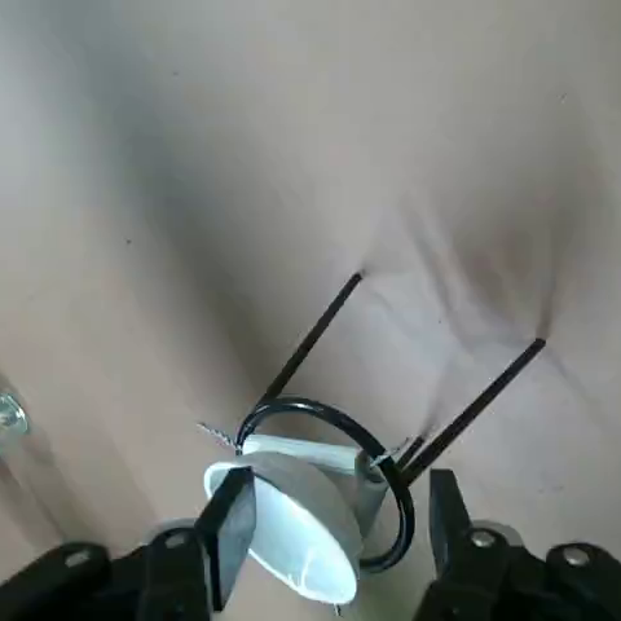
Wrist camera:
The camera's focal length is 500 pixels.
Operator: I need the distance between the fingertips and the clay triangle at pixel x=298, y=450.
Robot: Approximately 0.037 m.
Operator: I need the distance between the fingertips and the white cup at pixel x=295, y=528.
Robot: Approximately 0.022 m.
